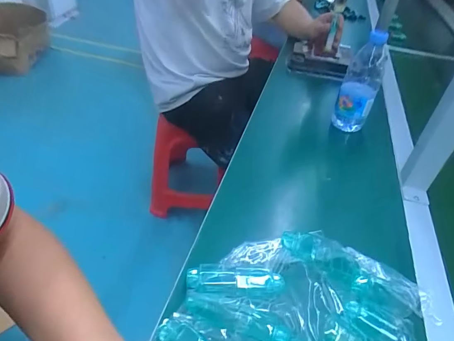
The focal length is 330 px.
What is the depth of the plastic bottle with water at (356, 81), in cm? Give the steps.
Endpoints: (383, 31), (341, 130)
Real size ≈ 21.9 cm
Size in pixels = √((383 − 341)² + (130 − 31)²) = 108 px
Depth = focal length × real size / size in pixels = 330 × 21.9 / 108 = 66.9 cm
